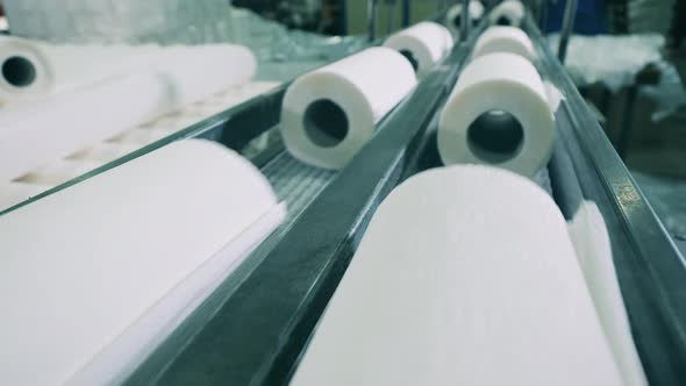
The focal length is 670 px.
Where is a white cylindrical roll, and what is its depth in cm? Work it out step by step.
Location: (343, 105)
Edges: (288, 149), (404, 57)
Size in pixels = √((404 - 288)² + (149 - 57)²) = 148 px
Physical size ≈ 19.0 cm
Distance = focal length × physical size / size in pixels = 670 × 19.0 / 148 = 86.0 cm
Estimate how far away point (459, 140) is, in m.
0.74
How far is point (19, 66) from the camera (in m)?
1.10
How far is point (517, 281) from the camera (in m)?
0.42
